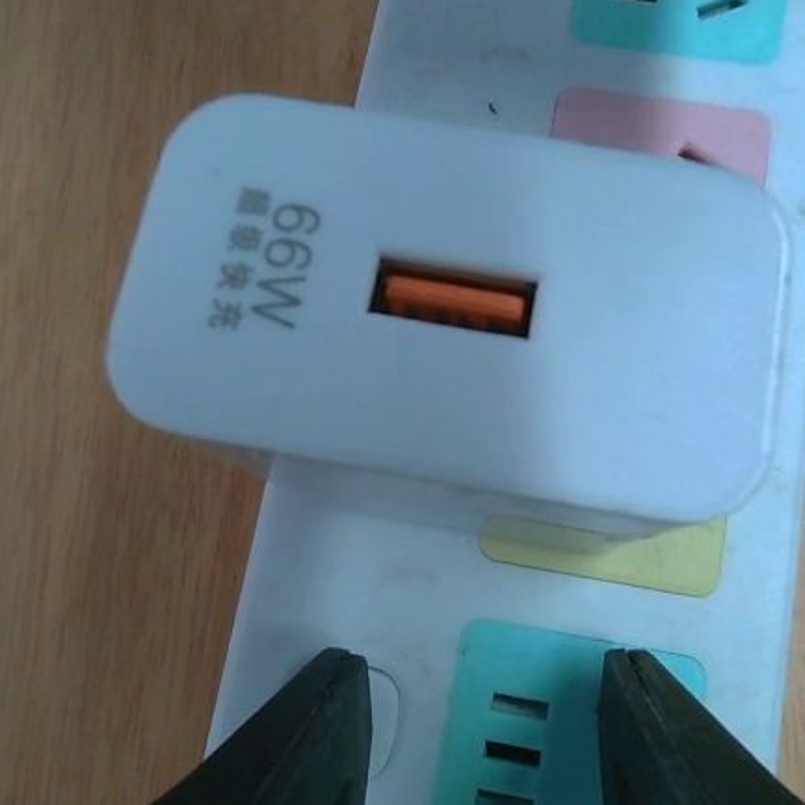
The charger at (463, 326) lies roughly 0.057 meters from the fingertips.
